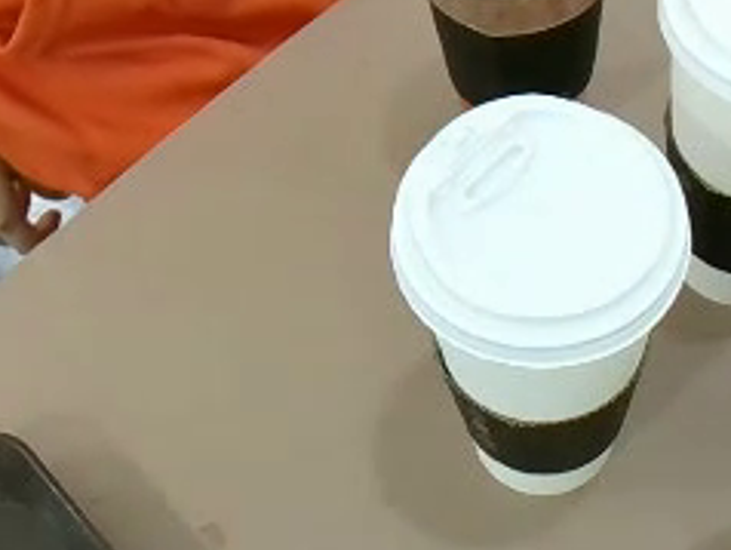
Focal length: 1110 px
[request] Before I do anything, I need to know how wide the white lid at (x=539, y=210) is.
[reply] 89 millimeters
